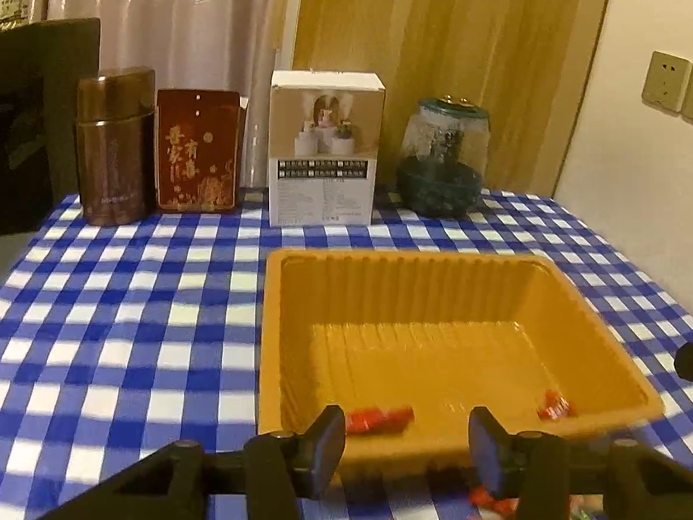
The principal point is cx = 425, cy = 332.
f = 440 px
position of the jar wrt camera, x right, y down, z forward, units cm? (4.7, -20.4, 55.8)
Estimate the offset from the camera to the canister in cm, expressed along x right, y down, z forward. (-35.4, -19.0, 41.1)
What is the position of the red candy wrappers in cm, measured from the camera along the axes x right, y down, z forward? (-1.9, 6.8, 26.1)
